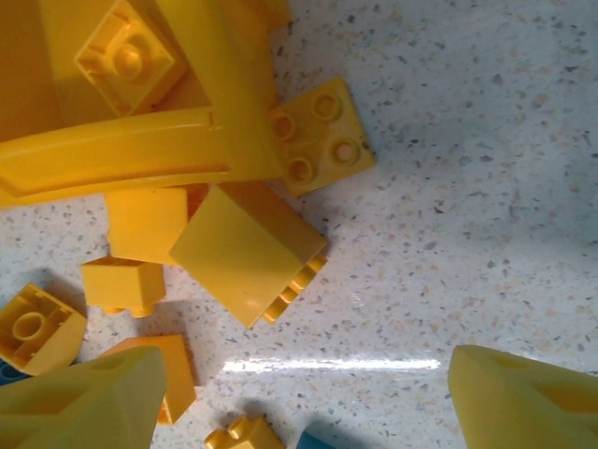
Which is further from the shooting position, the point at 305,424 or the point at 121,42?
the point at 305,424

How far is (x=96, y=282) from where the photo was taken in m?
0.159

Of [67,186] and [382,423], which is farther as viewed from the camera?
[382,423]

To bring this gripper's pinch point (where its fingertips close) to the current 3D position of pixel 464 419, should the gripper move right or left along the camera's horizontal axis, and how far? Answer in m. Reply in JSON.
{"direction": "right", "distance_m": 0.038}

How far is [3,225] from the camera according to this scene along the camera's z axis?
191mm

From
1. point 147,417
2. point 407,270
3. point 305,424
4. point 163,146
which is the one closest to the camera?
point 147,417

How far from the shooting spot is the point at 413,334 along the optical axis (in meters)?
0.138

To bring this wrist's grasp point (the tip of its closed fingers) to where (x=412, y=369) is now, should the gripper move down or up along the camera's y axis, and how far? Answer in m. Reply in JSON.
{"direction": "down", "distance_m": 0.020}

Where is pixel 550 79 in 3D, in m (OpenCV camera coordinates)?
(0.077, -0.046, 0.111)

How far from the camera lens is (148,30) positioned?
12.9cm

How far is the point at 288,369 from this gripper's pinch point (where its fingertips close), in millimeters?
69

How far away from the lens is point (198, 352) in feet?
0.555

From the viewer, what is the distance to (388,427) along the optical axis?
14.8cm

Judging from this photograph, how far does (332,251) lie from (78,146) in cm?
9.3

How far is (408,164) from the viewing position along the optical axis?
0.417 ft

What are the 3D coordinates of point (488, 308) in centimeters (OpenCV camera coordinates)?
(6.6, 2.8, 12.8)

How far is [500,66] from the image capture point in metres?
0.114

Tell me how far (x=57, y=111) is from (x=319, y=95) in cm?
11.8

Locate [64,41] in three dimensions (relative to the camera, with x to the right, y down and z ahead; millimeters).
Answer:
(-100, -79, 153)

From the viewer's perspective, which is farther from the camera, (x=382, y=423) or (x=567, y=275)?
(x=382, y=423)

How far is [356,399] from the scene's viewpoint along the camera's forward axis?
15.0 centimetres

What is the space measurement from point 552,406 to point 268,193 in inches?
4.12

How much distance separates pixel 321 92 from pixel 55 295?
0.172m

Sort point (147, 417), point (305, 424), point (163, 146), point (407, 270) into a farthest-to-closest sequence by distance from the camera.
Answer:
point (305, 424) > point (407, 270) > point (163, 146) > point (147, 417)

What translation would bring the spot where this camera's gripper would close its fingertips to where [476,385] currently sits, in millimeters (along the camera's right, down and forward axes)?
(37, 0, -13)

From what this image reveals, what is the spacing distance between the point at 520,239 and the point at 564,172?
0.97 inches
